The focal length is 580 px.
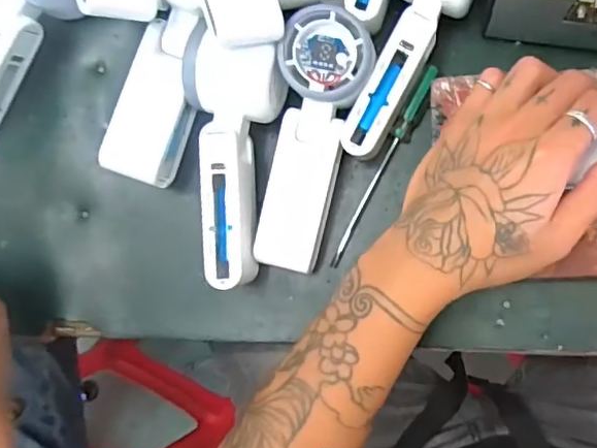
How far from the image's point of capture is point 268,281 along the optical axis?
1.336ft

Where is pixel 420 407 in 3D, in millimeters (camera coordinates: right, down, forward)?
(120, 175, 539)

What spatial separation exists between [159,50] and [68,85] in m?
0.084

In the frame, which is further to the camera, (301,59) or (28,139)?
(28,139)

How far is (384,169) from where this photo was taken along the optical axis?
15.59 inches

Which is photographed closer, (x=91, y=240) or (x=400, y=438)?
(x=91, y=240)

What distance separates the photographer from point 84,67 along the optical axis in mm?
441

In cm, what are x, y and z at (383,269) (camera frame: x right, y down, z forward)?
(5.0, 2.6, 31.8)

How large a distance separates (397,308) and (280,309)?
0.114 m

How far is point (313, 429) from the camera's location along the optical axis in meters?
0.321

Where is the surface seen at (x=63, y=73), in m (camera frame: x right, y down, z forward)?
(-0.155, -0.104, 0.443)

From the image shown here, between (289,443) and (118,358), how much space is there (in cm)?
85.0

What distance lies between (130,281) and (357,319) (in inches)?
6.81

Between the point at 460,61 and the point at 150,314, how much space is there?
27.3 cm

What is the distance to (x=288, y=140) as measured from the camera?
1.255ft

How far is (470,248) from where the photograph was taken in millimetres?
297

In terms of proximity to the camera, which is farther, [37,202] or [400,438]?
[400,438]

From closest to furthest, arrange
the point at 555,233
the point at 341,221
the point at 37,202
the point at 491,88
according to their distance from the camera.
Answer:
the point at 555,233, the point at 491,88, the point at 341,221, the point at 37,202

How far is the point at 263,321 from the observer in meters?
0.400

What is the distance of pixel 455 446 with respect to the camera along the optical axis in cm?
49.5

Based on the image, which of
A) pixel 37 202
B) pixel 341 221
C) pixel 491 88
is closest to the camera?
pixel 491 88

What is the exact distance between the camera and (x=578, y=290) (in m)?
0.358

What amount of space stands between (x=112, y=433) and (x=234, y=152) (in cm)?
105.3
